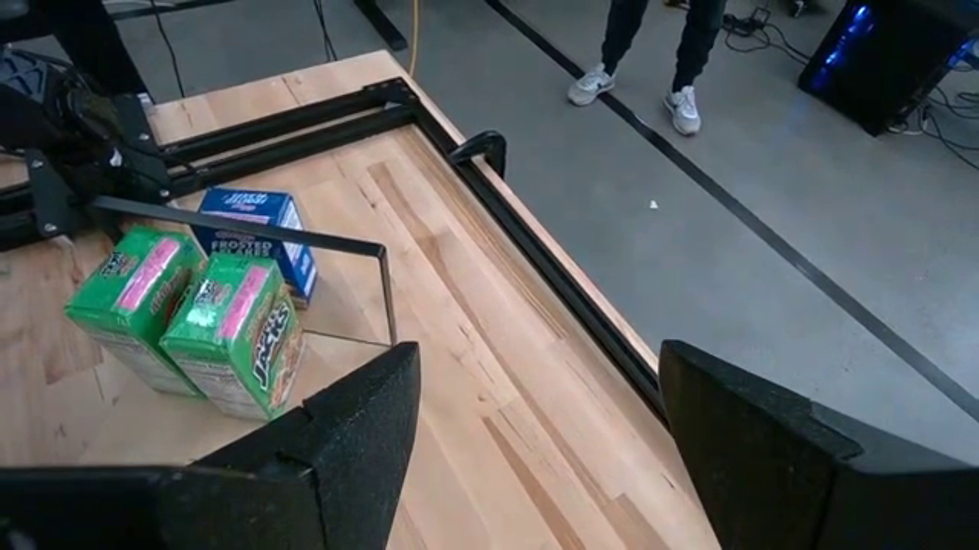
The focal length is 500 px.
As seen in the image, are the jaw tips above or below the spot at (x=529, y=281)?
below
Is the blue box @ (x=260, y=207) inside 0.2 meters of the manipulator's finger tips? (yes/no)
no
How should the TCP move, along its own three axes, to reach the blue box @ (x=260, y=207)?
0.208 meters to the left, 0.035 meters down, 0.309 meters forward
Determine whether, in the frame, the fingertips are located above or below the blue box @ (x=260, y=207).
below
